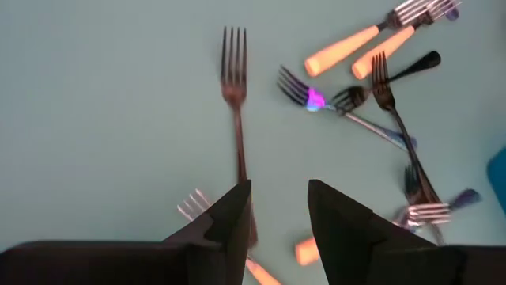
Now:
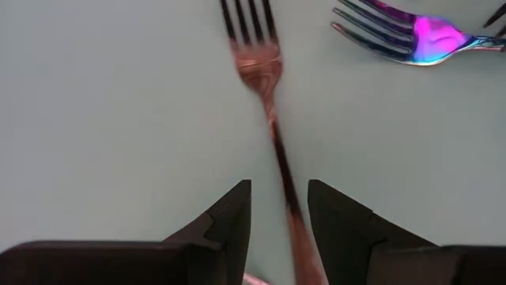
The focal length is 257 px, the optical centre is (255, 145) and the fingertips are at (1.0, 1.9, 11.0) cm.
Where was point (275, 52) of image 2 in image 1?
[244, 89]
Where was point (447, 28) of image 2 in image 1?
[320, 95]
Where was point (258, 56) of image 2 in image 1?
[235, 89]
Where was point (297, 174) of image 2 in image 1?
[248, 162]
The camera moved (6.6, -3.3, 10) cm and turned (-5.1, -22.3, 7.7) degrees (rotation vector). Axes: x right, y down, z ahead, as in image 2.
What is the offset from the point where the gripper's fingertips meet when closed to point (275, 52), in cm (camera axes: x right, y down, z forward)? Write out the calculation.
Match in image 1: (244, 89)
Lens distortion: small
Corrected for the turn = (244, 89) rotated by (5.1, 22.3, -7.7) degrees = (339, 55)
Disparity in x = 339 − 275 = 64 px
Pixels from centre = 339 − 255 = 84 px
Depth = (focal length × move right − pixels from centre × move ahead) ÷ disparity = (257 × 6.6 − 84 × 10) ÷ 64 = (1696.2 − 840) ÷ 64 = 856.2 ÷ 64 = 13.4 cm
Right of the camera = (x − centre x) × depth ÷ focal length = (275 − 255) × 13.4 ÷ 257 = 1.0 cm
Down from the camera = (y − centre y) × depth ÷ focal length = (52 − 145) × 13.4 ÷ 257 = -4.8 cm
From the fingertips = (right, down, depth) − fingertips = (1.0, -4.8, 13.4) − (1.0, 1.9, 11.0) = (0.0, -6.7, 2.4) cm
Between the fingers? no
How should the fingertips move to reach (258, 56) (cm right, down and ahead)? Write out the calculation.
Match in image 1: (235, 89)
Lens distortion: small
Corrected for the turn = (235, 89) rotated by (5.1, 22.3, -7.7) degrees = (329, 58)
Disparity in x = 329 − 258 = 71 px
Pixels from centre = 329 − 255 = 74 px
Depth = (focal length × move right − pixels from centre × move ahead) ÷ disparity = (257 × 6.6 − 74 × 10) ÷ 71 = (1696.2 − 740) ÷ 71 = 956.2 ÷ 71 = 13.5 cm
Right of the camera = (x − centre x) × depth ÷ focal length = (258 − 255) × 13.5 ÷ 257 = 0.2 cm
Down from the camera = (y − centre y) × depth ÷ focal length = (56 − 145) × 13.5 ÷ 257 = -4.7 cm
From the fingertips = (right, down, depth) − fingertips = (0.2, -4.7, 13.5) − (1.0, 1.9, 11.0) = (-0.8, -6.6, 2.5) cm
Between the fingers? no
